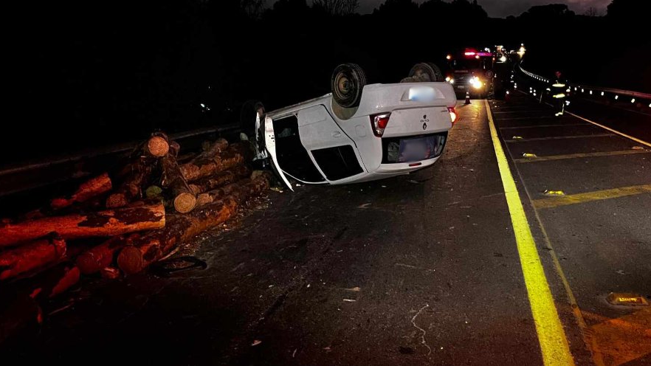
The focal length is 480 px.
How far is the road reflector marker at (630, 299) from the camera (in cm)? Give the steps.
Edges: (605, 299), (648, 300)
Physical size across the line of sight ≈ 32.0 cm
Size in the image = √((648 − 605)² + (300 − 299)²) = 43 px
Distance = focal length × physical size ÷ size in the image = 480 × 32.0 ÷ 43 = 357.2 cm
